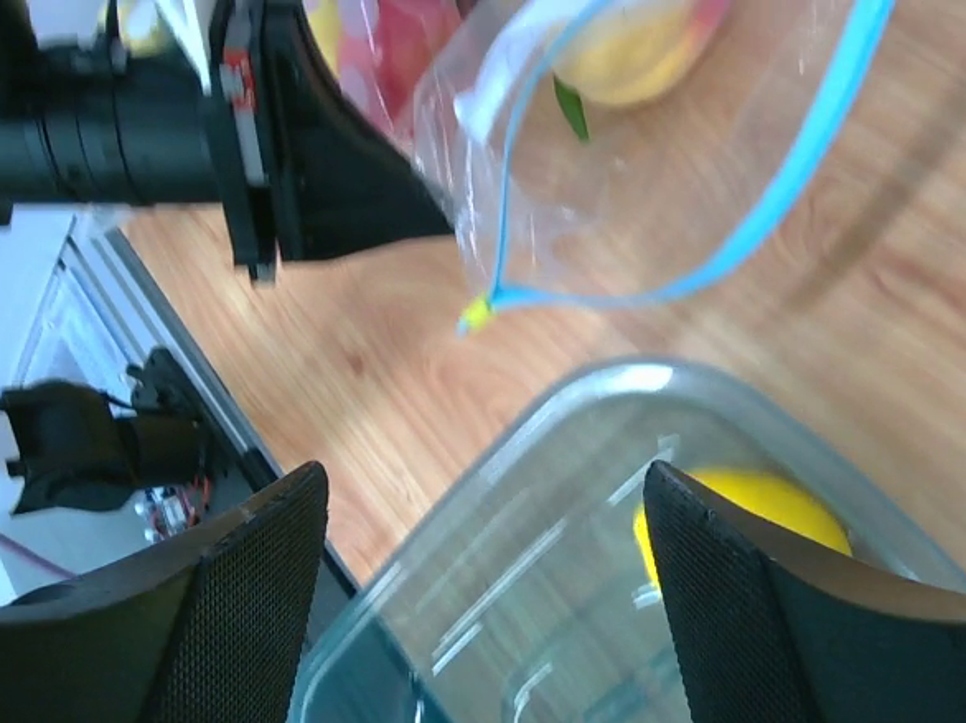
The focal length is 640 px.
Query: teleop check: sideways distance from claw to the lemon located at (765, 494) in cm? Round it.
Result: Right 12 cm.
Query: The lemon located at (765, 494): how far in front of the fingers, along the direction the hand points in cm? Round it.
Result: 6 cm.
